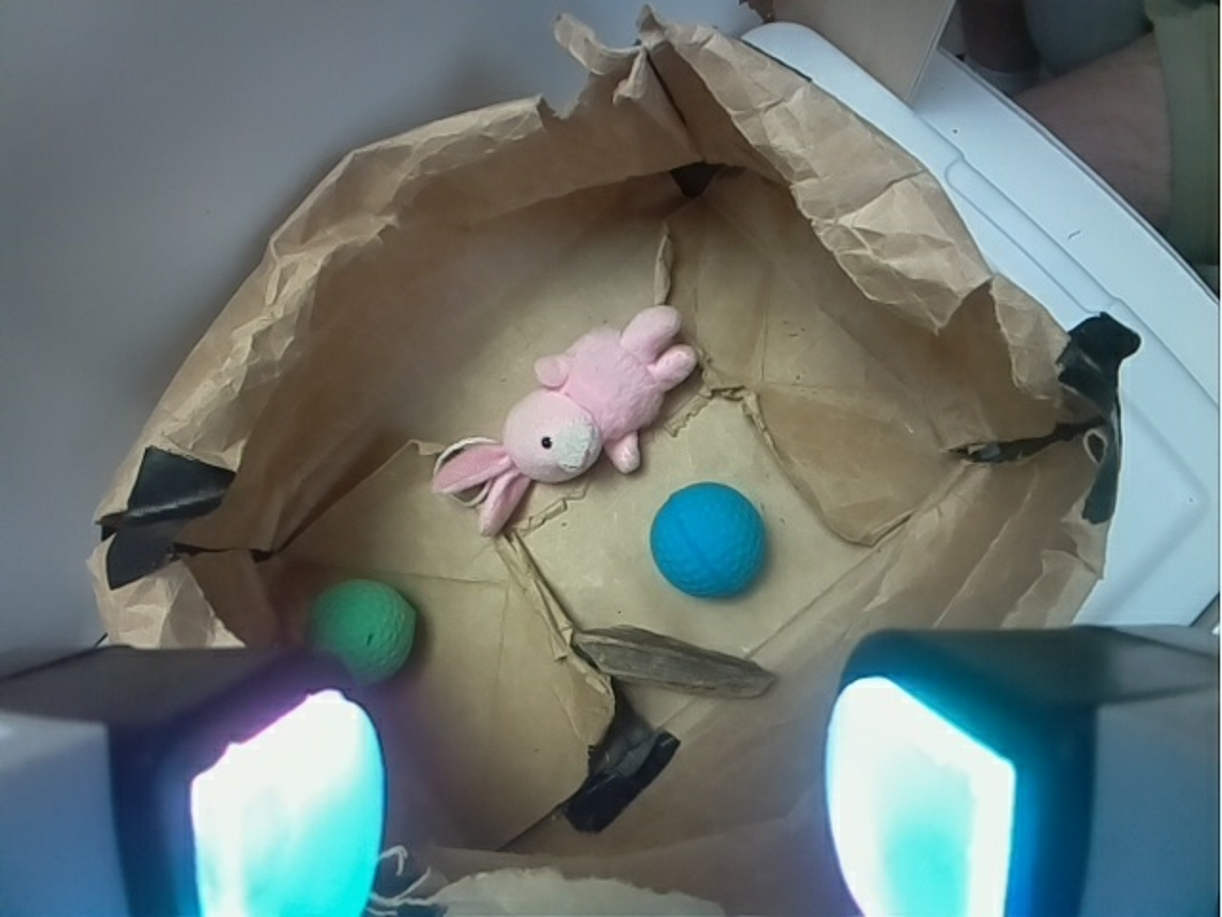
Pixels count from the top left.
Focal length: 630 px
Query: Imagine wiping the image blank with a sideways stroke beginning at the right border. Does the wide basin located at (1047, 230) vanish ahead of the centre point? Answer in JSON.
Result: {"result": "yes"}
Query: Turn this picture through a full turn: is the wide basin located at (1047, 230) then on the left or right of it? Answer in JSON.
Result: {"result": "right"}
